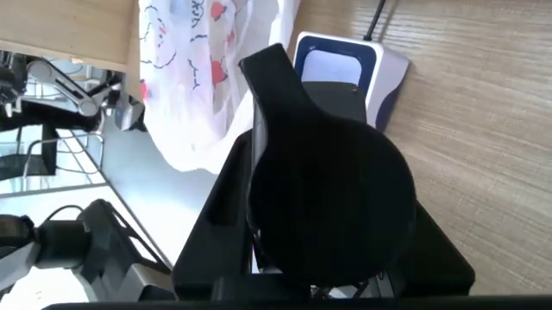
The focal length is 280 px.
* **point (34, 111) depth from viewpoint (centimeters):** 196.1
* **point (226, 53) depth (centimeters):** 44.0
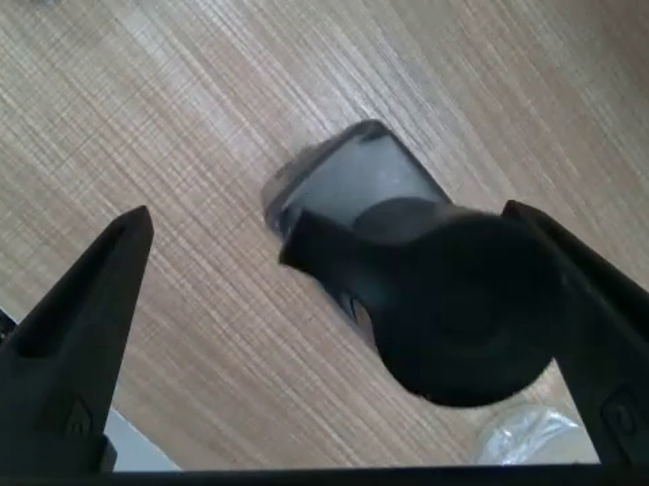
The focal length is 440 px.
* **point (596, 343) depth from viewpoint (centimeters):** 8.9
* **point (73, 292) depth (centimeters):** 8.4
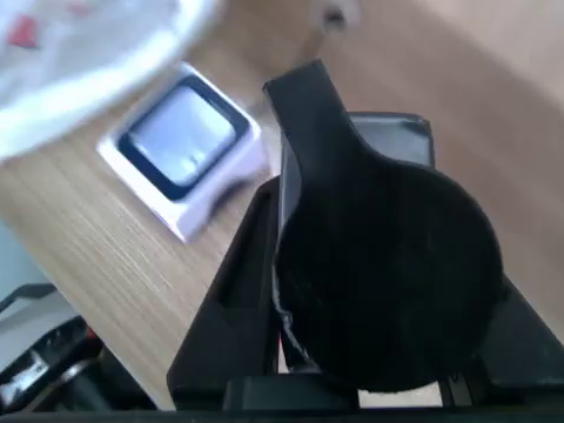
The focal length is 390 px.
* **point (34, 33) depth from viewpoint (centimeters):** 40.8
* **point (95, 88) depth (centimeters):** 32.4
